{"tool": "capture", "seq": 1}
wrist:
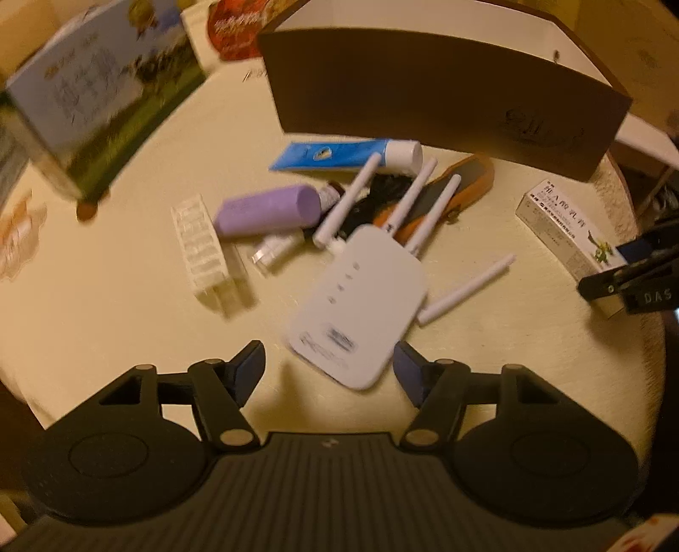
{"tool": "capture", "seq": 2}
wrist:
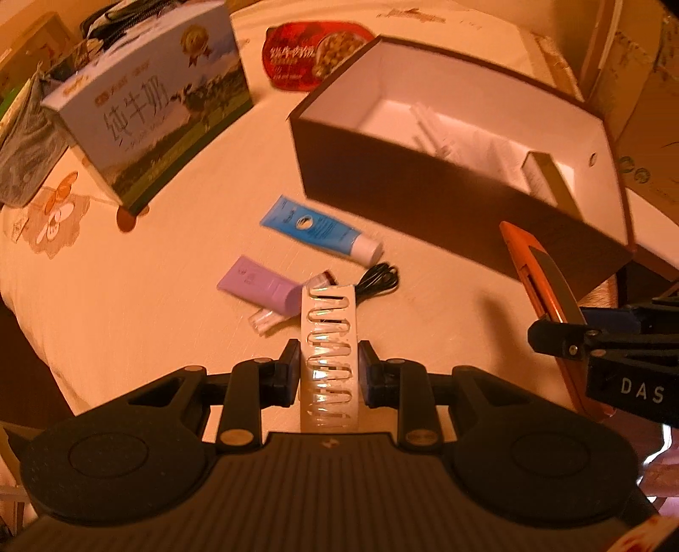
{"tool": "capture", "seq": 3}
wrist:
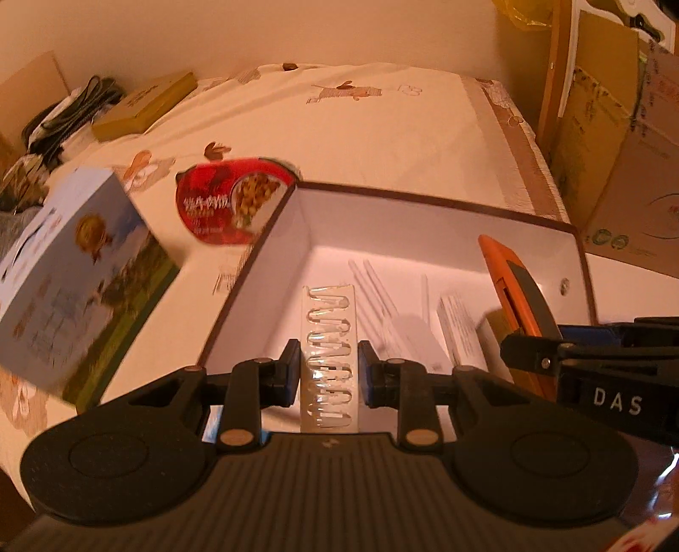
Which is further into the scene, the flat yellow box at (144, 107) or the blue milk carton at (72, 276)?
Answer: the flat yellow box
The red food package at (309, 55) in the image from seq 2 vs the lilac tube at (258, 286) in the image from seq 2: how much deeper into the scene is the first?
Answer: 160 millimetres
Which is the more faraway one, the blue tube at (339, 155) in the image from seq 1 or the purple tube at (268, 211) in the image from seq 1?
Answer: the blue tube
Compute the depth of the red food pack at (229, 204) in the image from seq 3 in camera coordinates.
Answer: 432 millimetres
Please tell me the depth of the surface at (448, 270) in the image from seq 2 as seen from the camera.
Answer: 311 millimetres
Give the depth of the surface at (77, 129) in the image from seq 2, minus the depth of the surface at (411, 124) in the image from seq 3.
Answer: -385 millimetres
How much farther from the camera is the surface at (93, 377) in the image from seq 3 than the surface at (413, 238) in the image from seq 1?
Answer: 126 millimetres
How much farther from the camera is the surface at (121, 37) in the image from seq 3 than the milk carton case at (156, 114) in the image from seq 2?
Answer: 503 millimetres
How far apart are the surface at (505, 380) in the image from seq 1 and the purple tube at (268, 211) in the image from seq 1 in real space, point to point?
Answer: 174 millimetres
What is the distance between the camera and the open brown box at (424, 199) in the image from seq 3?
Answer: 326 millimetres
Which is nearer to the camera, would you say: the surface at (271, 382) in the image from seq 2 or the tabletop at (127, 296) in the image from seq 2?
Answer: the surface at (271, 382) in the image from seq 2
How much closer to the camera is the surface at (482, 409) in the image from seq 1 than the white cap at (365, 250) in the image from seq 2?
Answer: 135 millimetres
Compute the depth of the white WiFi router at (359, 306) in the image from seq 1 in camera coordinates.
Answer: 159 millimetres
